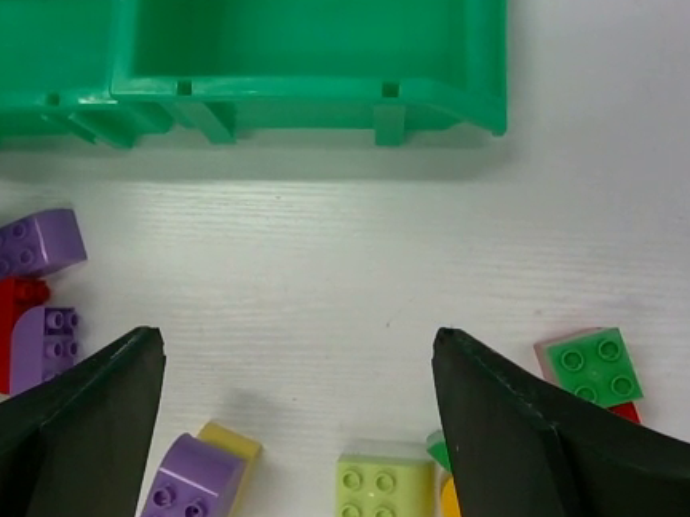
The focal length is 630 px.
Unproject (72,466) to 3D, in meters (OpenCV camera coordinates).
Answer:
(-0.041, 0.032, 0.092)

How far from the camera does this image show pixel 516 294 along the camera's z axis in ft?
1.06

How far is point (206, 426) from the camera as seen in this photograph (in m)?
0.33

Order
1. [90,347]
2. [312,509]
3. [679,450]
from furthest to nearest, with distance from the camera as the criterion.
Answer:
[90,347]
[312,509]
[679,450]

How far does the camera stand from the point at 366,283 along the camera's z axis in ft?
1.09

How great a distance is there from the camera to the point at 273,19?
35.0cm

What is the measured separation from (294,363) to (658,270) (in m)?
0.19

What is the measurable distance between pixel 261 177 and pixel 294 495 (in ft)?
0.56

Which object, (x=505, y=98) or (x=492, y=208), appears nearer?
(x=505, y=98)

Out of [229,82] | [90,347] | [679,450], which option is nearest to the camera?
[679,450]

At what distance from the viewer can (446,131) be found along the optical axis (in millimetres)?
336

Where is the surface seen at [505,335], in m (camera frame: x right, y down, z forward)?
(0.080, 0.039, 0.323)

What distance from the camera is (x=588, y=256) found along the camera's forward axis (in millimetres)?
322

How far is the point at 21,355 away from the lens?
320mm

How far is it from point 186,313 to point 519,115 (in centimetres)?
20.7

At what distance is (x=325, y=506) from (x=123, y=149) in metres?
0.23

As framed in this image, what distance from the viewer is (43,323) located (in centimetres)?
32.1

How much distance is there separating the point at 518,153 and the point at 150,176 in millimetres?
201

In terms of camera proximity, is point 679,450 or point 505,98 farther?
point 505,98

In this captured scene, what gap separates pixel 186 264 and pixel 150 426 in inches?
8.43

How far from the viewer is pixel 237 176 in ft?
1.14

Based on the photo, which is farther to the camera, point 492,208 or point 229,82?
point 492,208

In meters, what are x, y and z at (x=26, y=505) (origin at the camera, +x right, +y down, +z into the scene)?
(-0.040, 0.031, 0.076)
